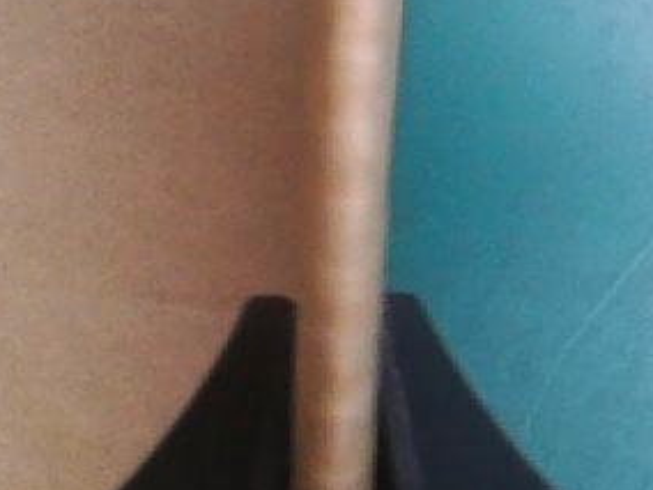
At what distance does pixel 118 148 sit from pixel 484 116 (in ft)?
0.188

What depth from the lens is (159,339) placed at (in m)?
0.187

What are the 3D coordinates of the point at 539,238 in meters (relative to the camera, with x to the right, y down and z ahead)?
(0.034, -0.001, 0.182)

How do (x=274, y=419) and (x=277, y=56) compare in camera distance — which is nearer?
(x=274, y=419)

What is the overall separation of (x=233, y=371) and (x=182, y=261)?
81mm

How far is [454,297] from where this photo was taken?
186 millimetres

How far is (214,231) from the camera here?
18.0 cm

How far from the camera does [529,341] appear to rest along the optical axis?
0.187 meters

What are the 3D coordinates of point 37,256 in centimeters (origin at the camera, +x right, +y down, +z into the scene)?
(-4.6, 0.2, 18.4)

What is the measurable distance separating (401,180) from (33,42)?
6.1cm

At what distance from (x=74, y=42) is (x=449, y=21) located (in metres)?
0.058

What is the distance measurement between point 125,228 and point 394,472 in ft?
0.335

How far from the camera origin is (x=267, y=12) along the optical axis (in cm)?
16.7

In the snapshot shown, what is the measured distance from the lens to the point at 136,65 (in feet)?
0.565

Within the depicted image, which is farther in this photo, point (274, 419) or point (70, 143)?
point (70, 143)

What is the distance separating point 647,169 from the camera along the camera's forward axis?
6.96 inches

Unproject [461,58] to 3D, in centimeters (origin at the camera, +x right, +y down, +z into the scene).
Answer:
(2.1, -2.9, 17.5)

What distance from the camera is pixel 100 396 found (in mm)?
191

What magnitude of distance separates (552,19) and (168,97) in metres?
0.060

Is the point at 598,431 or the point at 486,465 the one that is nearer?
the point at 486,465

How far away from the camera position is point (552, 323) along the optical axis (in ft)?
0.609
